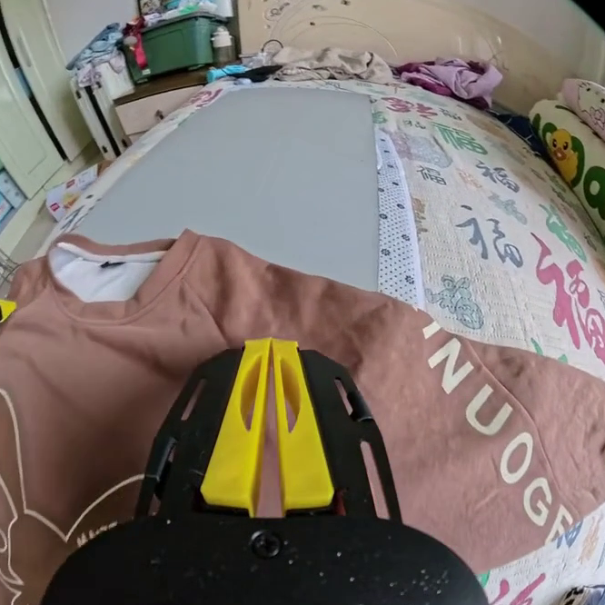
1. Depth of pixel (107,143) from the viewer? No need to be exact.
~50 in
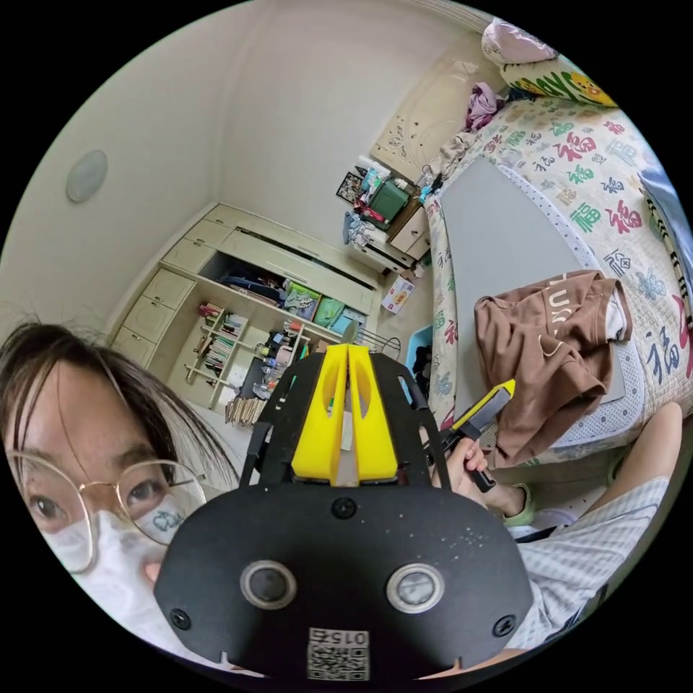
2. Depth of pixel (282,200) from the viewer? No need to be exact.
~95 in
